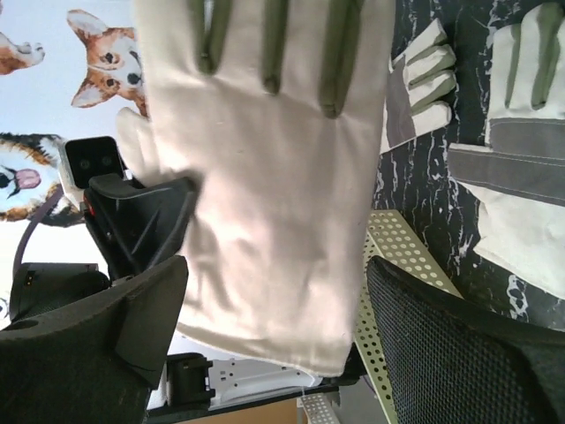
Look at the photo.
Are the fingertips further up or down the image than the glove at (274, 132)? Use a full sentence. In the image, the fingertips appear further down.
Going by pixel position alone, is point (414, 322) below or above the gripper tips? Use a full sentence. In the image, point (414, 322) is below the gripper tips.
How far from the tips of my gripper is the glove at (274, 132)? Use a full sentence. The glove at (274, 132) is located 7.6 cm from the end effector's fingertips.
